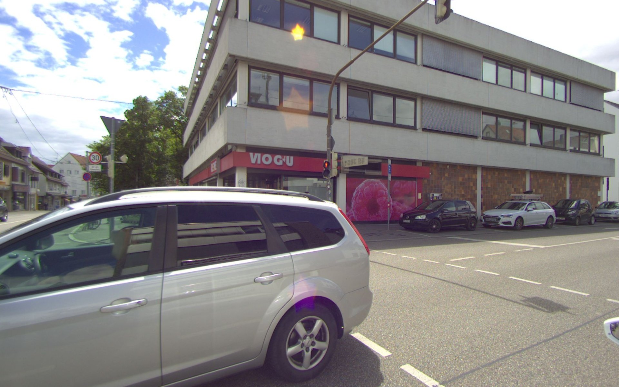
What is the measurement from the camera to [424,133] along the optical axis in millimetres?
18246

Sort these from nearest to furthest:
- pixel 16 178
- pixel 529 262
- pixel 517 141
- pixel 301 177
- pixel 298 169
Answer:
pixel 529 262, pixel 298 169, pixel 301 177, pixel 517 141, pixel 16 178

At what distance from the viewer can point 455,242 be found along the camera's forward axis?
10.6 meters

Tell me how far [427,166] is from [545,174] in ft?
41.2

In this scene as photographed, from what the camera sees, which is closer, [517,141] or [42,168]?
[517,141]

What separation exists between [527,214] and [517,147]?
25.0ft

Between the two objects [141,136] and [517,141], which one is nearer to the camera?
[517,141]

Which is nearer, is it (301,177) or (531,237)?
(531,237)

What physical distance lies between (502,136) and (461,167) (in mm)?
4887

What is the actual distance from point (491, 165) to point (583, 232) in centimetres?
852

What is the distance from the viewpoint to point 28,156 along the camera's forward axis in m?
53.4

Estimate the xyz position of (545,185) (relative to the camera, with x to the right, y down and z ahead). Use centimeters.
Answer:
(1795, -76, 2445)

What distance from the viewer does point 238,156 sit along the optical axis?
13705 millimetres

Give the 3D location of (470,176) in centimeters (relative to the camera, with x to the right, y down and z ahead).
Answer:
(1040, -119, 2080)

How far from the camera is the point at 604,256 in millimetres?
7911

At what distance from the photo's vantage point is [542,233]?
1333 centimetres

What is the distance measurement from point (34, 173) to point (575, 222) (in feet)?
241

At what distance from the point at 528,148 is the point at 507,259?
19.1 meters

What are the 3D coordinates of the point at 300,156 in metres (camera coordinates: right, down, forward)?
(-0.54, -1.78, 15.12)

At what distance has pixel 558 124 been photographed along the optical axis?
25.3 meters

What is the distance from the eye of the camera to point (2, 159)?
40.7 meters

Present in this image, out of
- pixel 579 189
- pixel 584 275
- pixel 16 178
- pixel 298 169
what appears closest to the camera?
pixel 584 275

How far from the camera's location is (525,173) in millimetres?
23364
